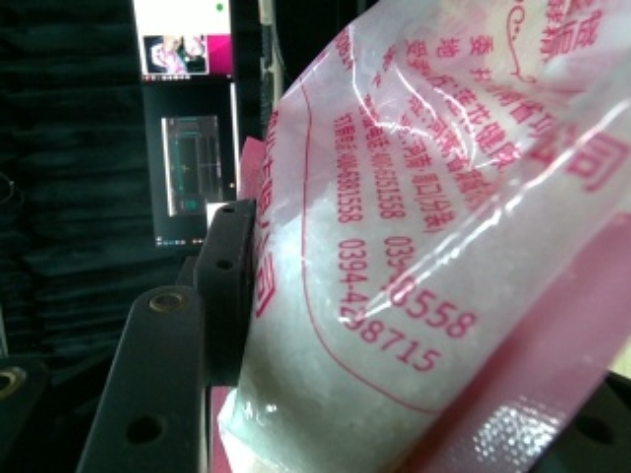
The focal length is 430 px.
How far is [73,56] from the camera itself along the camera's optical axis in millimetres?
2529

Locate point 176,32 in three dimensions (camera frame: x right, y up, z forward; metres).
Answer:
(-0.703, 1.031, 2.108)

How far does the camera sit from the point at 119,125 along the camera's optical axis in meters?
2.637

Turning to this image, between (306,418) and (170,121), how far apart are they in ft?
7.545

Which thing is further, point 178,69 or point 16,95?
point 16,95

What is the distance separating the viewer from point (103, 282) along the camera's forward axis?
112.64 inches

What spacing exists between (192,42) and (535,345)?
2.379m

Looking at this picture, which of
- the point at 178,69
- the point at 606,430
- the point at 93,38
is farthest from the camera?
the point at 93,38

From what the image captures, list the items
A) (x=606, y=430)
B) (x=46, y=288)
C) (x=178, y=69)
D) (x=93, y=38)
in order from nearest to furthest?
1. (x=606, y=430)
2. (x=178, y=69)
3. (x=93, y=38)
4. (x=46, y=288)

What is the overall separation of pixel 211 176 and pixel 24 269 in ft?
5.446

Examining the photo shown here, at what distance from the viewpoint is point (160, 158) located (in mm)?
2189

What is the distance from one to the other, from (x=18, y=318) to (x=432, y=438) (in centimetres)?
354.6

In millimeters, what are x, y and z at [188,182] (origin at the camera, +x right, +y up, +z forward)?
(-670, 285, 2209)

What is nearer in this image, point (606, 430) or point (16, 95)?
point (606, 430)

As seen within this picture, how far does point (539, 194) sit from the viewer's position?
0.063 m

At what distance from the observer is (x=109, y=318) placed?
2916mm

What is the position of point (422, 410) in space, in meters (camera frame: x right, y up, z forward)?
(0.017, -0.027, 0.068)

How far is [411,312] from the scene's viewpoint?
68mm

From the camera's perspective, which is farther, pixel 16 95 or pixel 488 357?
pixel 16 95

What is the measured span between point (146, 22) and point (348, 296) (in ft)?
8.049

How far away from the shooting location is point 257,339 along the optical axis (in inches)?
3.19

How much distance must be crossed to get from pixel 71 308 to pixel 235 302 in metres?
3.309

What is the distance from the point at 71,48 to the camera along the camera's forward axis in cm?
251.4
